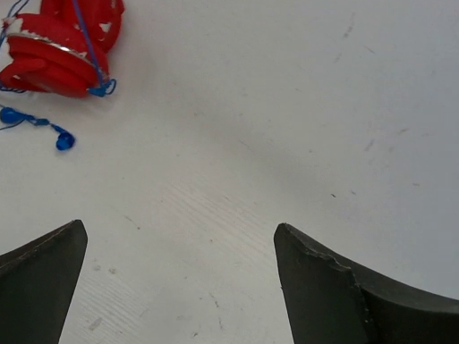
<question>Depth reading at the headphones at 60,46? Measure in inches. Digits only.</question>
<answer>11.5</answer>
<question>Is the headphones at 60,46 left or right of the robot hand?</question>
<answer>left</answer>
